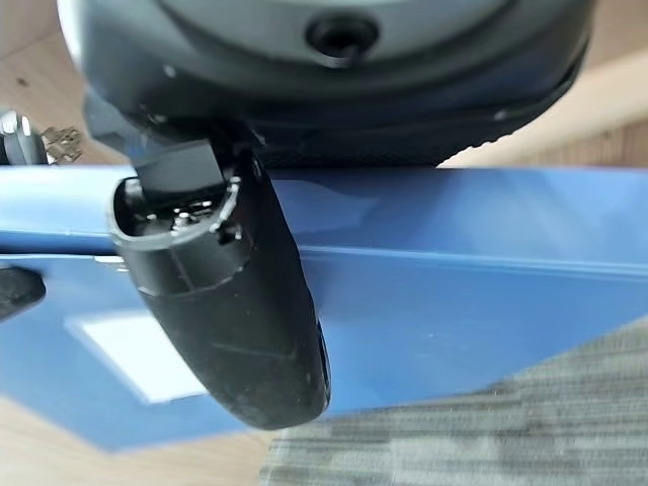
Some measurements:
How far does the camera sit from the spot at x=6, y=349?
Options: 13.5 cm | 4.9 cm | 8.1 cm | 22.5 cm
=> 13.5 cm
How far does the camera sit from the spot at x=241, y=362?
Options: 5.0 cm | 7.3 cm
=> 7.3 cm
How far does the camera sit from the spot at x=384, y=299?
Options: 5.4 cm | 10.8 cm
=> 10.8 cm
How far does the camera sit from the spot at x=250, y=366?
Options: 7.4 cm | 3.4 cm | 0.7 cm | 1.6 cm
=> 7.4 cm
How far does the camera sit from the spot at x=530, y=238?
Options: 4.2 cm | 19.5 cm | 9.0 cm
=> 9.0 cm
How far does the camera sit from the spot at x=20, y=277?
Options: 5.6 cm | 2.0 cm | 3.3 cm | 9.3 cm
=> 9.3 cm
